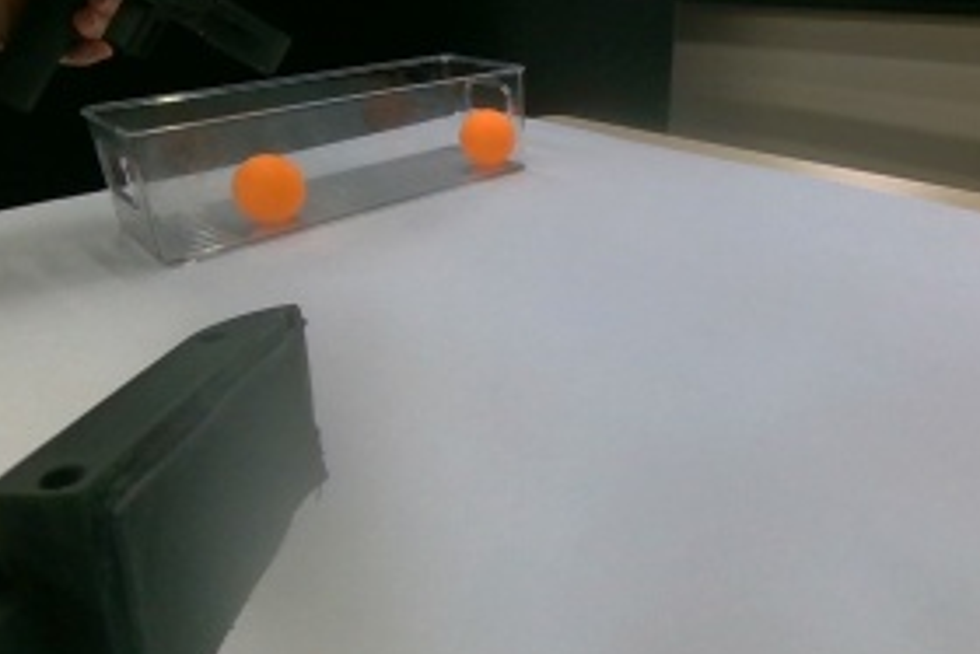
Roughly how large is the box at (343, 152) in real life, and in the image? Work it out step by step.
Actual span ≈ 24.6 cm
Edges: (110, 187), (518, 127)
Span in the image = √((518 - 110)² + (187 - 127)²) = 412 px
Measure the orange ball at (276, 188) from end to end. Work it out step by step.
Actual span ≈ 3.9 cm
Edges: (232, 188), (306, 188)
Span in the image = 306 - 232 = 74 px
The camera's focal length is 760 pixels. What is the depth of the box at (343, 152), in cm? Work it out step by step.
Depth = focal length · actual span / span in the image = 760 · 24.6 / 412 = 45.4 cm
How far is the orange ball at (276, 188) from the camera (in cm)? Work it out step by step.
Depth = focal length · actual span / span in the image = 760 · 3.9 / 74 = 40.1 cm
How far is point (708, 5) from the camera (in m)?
1.816
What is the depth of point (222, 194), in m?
0.403
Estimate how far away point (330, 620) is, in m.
0.190
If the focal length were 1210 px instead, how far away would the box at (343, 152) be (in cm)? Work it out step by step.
Depth = focal length · actual span / span in the image = 1210 · 24.6 / 412 = 72.2 cm
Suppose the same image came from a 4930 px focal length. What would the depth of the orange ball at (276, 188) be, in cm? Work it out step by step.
Depth = focal length · actual span / span in the image = 4930 · 3.9 / 74 = 259.8 cm
